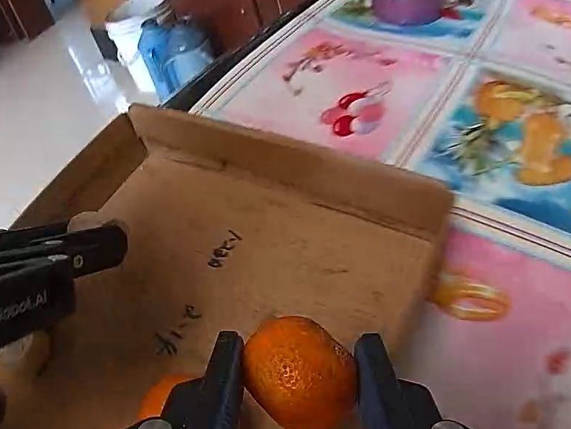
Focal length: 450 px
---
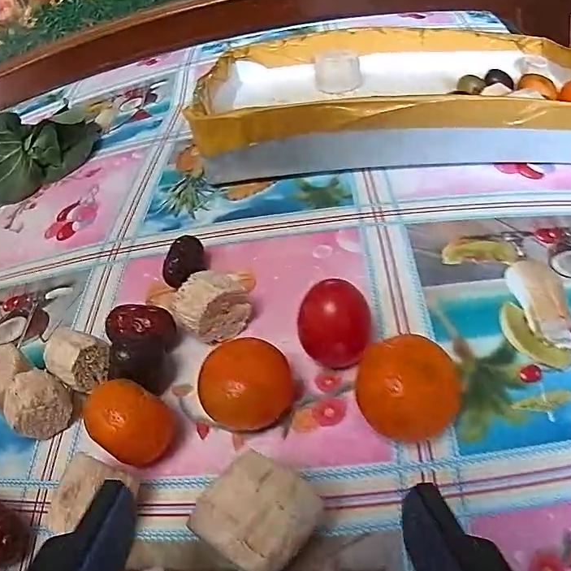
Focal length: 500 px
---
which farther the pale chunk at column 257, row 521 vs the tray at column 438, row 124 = tray
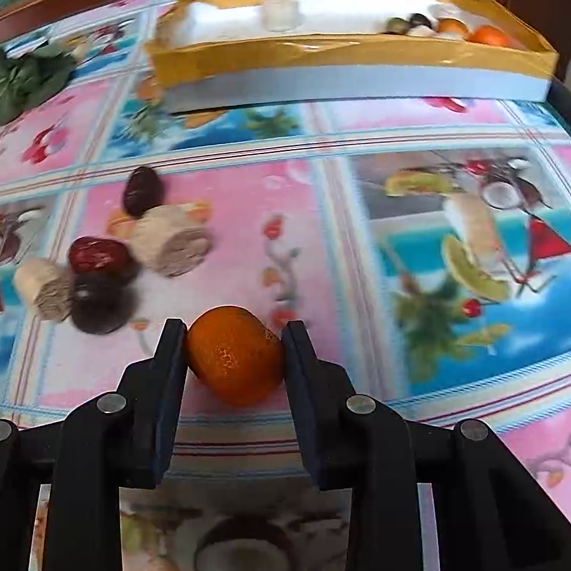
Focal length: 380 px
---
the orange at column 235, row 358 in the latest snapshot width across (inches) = 1.3
